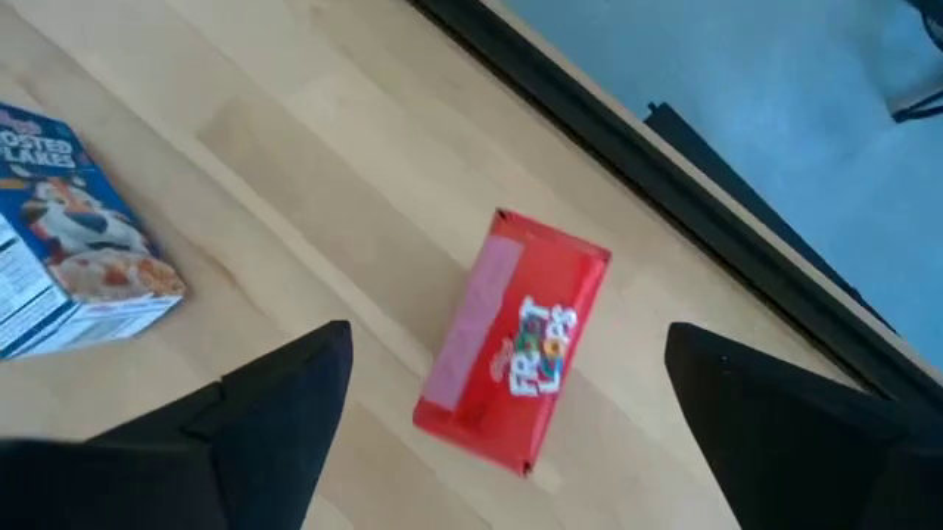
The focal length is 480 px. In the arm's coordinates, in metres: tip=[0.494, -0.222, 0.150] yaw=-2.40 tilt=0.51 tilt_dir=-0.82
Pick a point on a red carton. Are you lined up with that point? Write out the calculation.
Red carton: pixel (486, 405)
Spot straight below the gripper: (504, 341)
Error right in the image ≈ -0.005 m
Error up in the image ≈ -0.019 m
Image right, in the arm's axes = (cos(yaw), sin(yaw)) = (cos(-2.40), sin(-2.40)) = (-0.737, -0.675)
Image up, in the arm's axes = (-sin(yaw), cos(yaw)) = (0.675, -0.737)
Move = error right · image right + error up · image up = -0.005 · (-0.737, -0.675) + (-0.019) · (0.675, -0.737) = (-0.009, 0.017) m
Target = tip + move = (0.494, -0.222) + (-0.009, 0.017) = (0.485, -0.205) m
Length of the move = √((-0.009)² + 0.017²) = 0.019 m
Lined up (within 0.02 m)? 0.019 < 0.02, so yes
